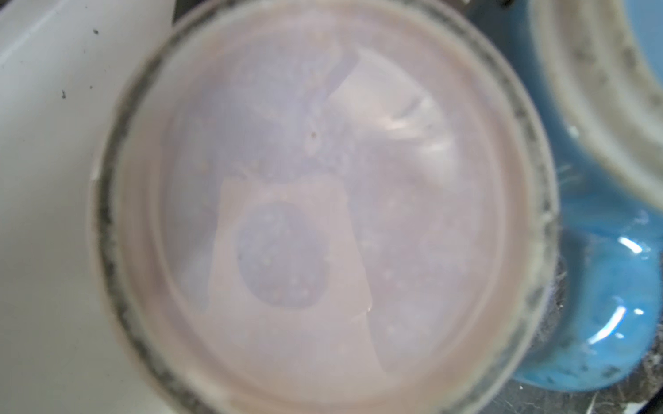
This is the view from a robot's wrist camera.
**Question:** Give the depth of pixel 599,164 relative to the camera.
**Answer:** about 6.4 centimeters

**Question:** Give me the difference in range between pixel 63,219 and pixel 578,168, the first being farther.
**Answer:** about 8.0 centimeters

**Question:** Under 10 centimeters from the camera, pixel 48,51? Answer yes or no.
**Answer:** no

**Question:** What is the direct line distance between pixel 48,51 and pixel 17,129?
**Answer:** about 4.5 centimeters

